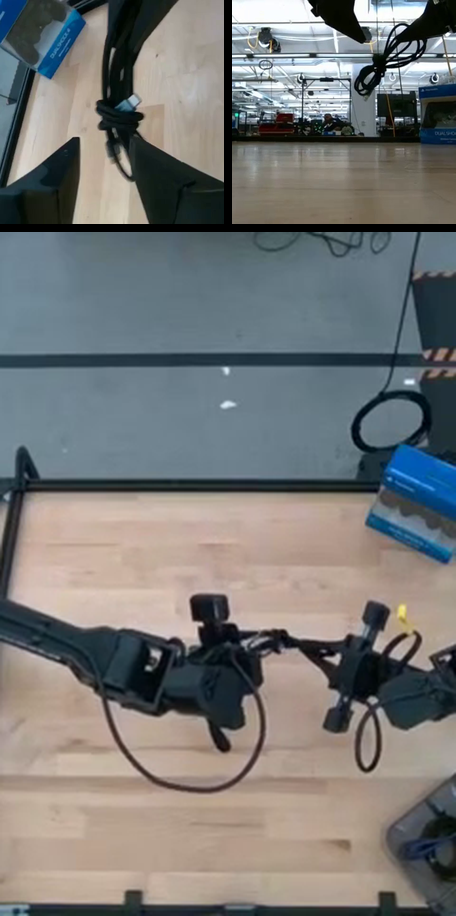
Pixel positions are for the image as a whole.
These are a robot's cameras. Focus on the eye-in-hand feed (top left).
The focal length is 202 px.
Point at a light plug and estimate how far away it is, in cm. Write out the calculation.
Position in the image: (130, 101)
Edges: (120, 110), (140, 98)
Size in the image = √((140 - 120)² + (110 - 98)²) = 23 px
Real size ≈ 1.6 cm
Distance from the camera = focal length · real size / size in the image = 202 · 1.6 / 23 = 14.1 cm
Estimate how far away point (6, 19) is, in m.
0.38
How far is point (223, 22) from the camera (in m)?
0.29
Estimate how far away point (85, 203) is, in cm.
32.3
